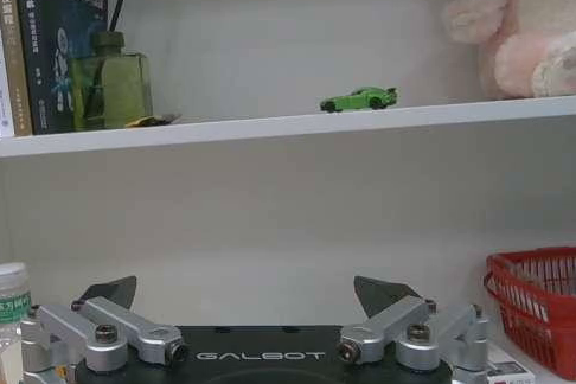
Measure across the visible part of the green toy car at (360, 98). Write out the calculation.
Actual size ≈ 8.1 cm
Edge pixels: (321, 101), (398, 96)
Apparent size = √((398 − 321)² + (101 − 96)²) = 77 px
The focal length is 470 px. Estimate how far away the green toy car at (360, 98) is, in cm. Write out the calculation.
Distance from the camera = focal length × actual size / apparent size = 470 × 8.1 / 77 = 49.4 cm
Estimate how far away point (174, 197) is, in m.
0.708
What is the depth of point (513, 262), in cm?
69.6
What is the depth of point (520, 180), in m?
0.695
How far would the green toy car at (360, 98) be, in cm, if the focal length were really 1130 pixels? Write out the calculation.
Distance from the camera = focal length × actual size / apparent size = 1130 × 8.1 / 77 = 118.9 cm
